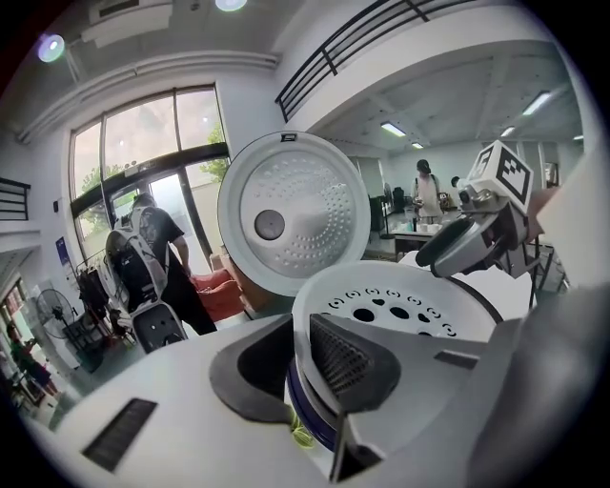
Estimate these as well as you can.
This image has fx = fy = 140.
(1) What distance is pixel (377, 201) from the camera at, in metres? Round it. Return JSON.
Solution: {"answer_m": 3.85}
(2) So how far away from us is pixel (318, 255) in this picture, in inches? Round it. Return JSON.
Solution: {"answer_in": 10}
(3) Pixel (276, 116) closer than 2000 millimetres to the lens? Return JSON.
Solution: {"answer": false}
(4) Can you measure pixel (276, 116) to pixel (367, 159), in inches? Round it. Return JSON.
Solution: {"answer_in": 132}
